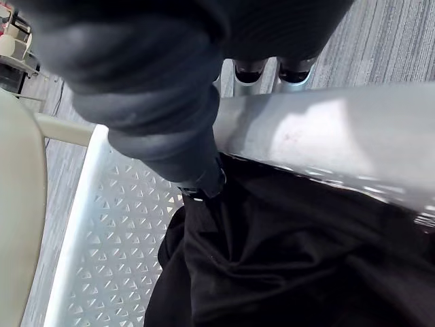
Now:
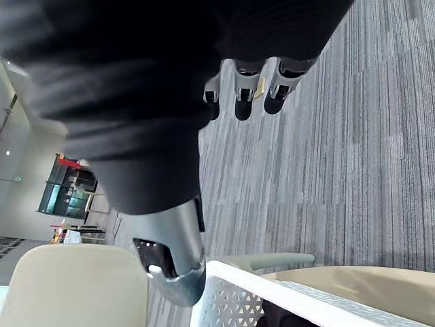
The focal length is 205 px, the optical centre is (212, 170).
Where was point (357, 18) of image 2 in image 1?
out of view
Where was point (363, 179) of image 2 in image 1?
hidden
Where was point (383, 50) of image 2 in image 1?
out of view
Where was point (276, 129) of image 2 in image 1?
hidden
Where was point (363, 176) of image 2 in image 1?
hidden
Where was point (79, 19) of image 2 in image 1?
on the gripper
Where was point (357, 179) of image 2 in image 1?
hidden
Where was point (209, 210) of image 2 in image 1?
hidden
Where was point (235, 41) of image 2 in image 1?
on the gripper
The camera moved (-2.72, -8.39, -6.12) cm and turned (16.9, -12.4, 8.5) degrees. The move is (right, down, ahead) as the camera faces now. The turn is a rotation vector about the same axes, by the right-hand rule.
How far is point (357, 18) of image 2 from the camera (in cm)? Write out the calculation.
Match in image 1: out of view, so can't triangulate
Estimated depth ≈ 78.5 cm
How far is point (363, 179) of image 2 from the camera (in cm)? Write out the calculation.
Match in image 1: hidden, so can't triangulate
Estimated depth ≈ 62.8 cm
